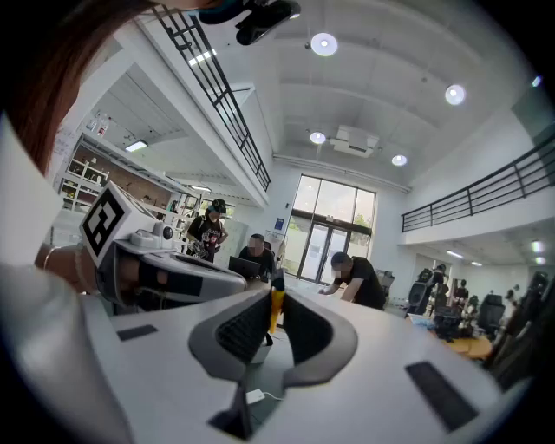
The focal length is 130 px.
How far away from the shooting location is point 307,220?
4778mm

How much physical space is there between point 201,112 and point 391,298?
23.582 feet

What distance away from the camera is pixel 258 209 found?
191.50 inches

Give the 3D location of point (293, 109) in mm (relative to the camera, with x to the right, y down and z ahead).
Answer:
(467, -3698, 3444)

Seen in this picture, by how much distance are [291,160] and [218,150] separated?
340.5 centimetres

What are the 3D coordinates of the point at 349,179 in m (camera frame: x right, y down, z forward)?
(2.768, -1.731, 4.685)

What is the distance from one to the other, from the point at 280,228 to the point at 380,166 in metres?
4.78

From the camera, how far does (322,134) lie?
3.40 metres

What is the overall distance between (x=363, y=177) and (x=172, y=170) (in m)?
6.76

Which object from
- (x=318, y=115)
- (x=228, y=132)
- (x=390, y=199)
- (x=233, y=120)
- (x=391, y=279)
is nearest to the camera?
(x=228, y=132)

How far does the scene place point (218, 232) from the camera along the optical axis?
1.50 metres

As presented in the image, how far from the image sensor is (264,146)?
402.6cm

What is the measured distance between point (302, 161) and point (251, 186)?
2.39 meters

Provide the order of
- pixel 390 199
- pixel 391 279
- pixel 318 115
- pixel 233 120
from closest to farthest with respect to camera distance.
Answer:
1. pixel 233 120
2. pixel 391 279
3. pixel 318 115
4. pixel 390 199

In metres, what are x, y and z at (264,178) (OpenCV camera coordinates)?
(-0.535, -1.612, 4.480)

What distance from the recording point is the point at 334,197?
16.005 feet

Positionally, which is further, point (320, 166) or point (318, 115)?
point (320, 166)

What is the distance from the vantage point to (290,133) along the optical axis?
14.782ft

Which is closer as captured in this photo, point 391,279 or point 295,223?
point 391,279

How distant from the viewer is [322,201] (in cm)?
487.2

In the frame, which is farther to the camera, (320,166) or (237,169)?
(320,166)

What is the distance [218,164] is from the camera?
88.77 inches

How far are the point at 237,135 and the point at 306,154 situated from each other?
10.446 ft
